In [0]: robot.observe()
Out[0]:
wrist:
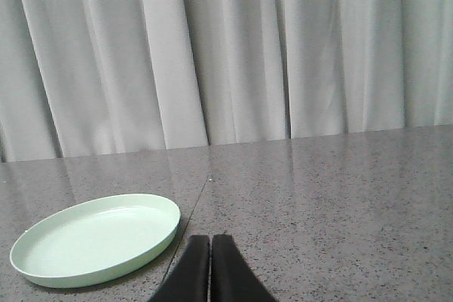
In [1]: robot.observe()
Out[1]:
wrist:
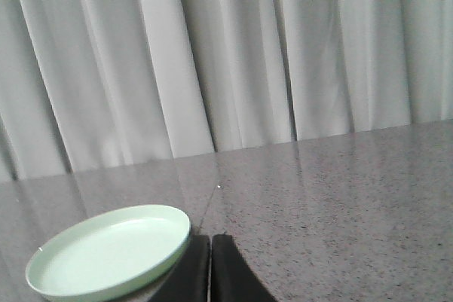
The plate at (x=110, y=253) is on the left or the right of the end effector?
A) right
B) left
B) left
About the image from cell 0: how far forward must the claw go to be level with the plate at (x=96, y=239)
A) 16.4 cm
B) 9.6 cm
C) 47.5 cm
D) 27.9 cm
D) 27.9 cm
